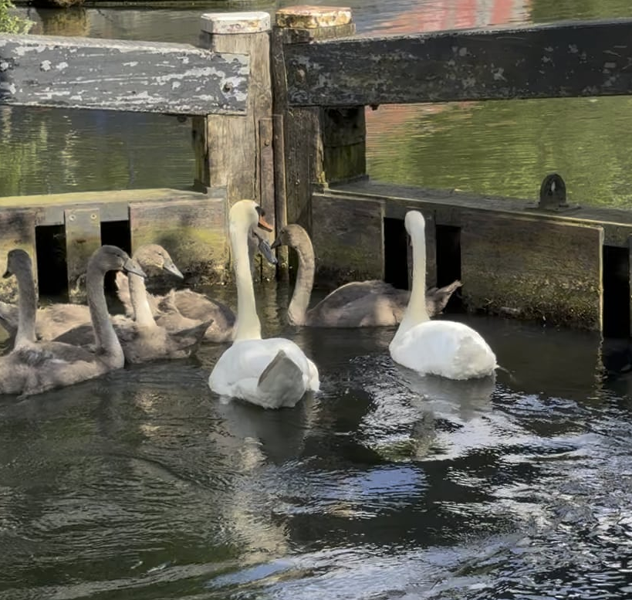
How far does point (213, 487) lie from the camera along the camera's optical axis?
7.14 m

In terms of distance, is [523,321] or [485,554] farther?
[523,321]

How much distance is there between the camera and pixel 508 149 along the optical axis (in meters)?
14.8

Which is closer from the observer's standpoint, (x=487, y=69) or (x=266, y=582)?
(x=266, y=582)

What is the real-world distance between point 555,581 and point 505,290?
4.18 meters

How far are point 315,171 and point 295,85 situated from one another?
24.5 inches

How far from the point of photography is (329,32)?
34.9 feet

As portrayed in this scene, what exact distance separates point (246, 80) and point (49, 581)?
484 cm

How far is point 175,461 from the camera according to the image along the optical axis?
7.52 m

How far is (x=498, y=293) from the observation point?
9.96 metres

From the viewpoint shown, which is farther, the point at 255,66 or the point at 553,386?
the point at 255,66

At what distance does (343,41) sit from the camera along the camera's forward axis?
10214mm

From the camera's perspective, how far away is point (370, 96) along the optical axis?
10212 mm

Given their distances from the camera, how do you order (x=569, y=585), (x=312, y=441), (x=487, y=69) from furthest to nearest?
1. (x=487, y=69)
2. (x=312, y=441)
3. (x=569, y=585)

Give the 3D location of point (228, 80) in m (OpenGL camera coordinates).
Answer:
(-0.57, 1.42, -10.24)

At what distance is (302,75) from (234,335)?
218 centimetres

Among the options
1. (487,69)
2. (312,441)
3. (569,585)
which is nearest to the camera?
(569,585)

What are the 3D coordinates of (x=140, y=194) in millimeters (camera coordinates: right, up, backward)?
(-1208, 721, -10857)

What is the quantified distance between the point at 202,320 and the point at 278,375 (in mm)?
1683

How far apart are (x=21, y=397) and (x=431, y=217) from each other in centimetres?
305

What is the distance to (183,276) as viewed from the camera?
1061cm

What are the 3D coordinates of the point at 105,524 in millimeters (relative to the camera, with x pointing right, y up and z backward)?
(-905, -965, -6762)

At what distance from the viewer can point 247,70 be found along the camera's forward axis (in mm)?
10267
